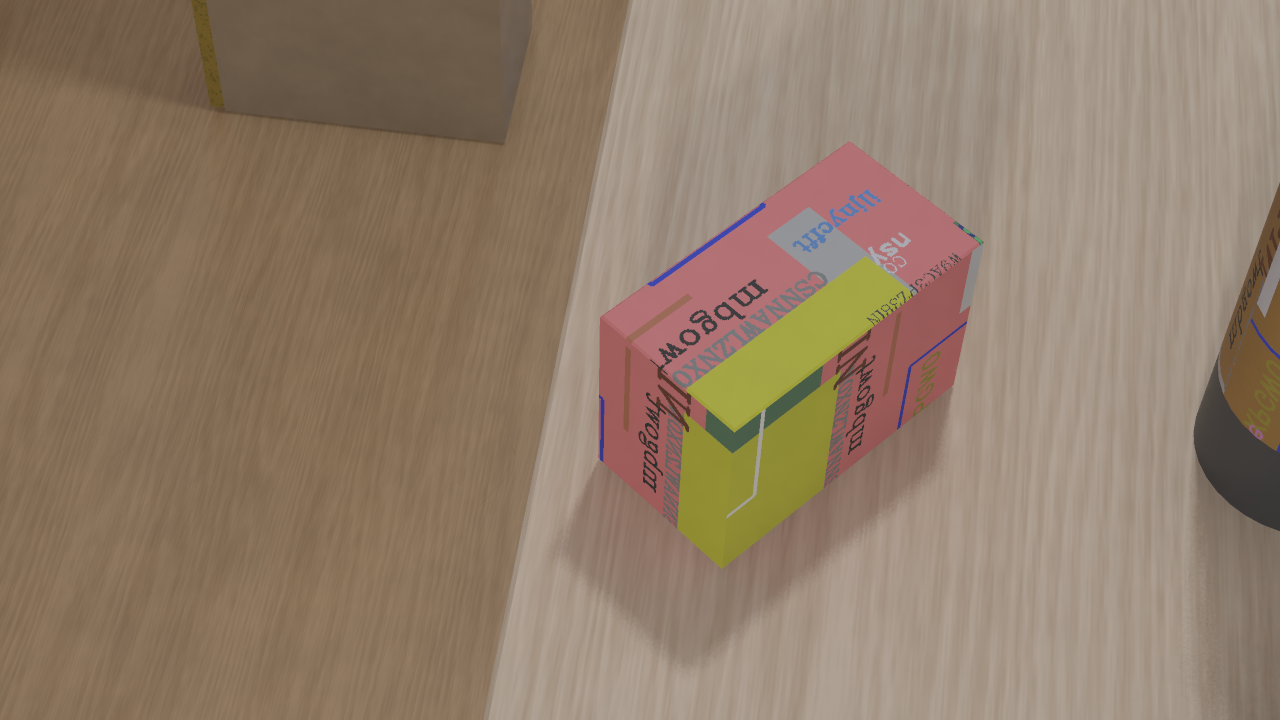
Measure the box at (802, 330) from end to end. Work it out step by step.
True size ≈ 14.4 cm
Edge pixels: (619, 476), (947, 215)
Apparent size = sqrt((947 - 619)^2 + (476 - 215)^2) = 419 px
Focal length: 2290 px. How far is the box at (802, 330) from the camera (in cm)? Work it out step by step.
Depth = focal length * true size / apparent size = 2290 * 14.4 / 419 = 78.7 cm
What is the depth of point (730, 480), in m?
0.74
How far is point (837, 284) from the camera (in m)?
0.76
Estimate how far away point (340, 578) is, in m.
1.84
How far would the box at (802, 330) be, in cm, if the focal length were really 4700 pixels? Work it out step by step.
Depth = focal length * true size / apparent size = 4700 * 14.4 / 419 = 161.5 cm
